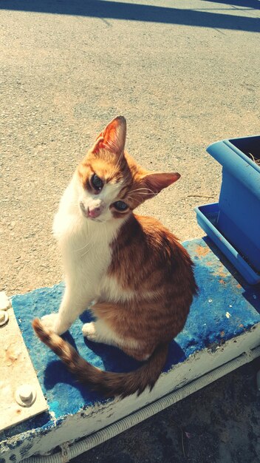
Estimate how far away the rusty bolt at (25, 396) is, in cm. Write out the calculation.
Edge pixels: (25, 384), (25, 407)
Real span ~ 2.7 cm
Span in pixels = 407 - 384 = 23 px
Focal length ~ 400 px
Distance from the camera = focal length * real span / span in pixels = 400 * 2.7 / 23 = 47.0 cm
